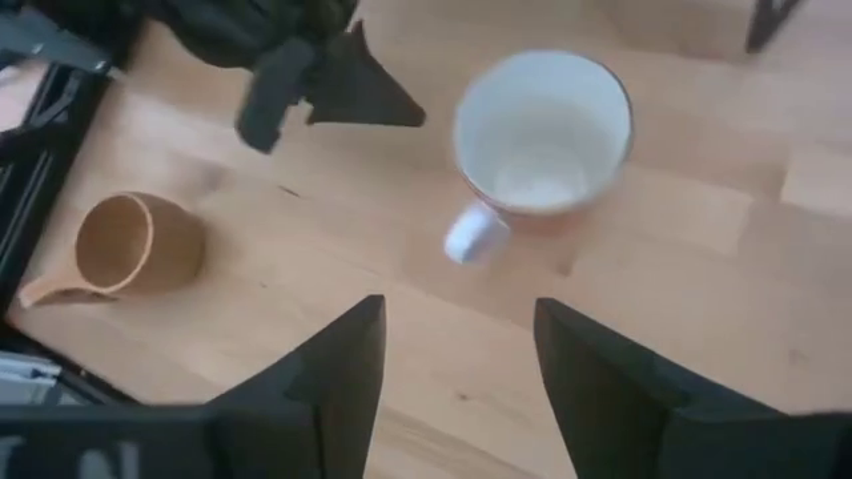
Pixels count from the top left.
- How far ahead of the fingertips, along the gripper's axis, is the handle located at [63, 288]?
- The gripper's remaining advance to be level with the handle located at [63, 288] is 233 mm.
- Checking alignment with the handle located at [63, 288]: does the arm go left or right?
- With the gripper as reference, the handle located at [63, 288] sits to the left.
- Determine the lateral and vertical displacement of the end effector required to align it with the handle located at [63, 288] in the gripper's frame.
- Aligning the claw with the handle located at [63, 288] in gripper coordinates takes 324 mm to the left and 113 mm down.
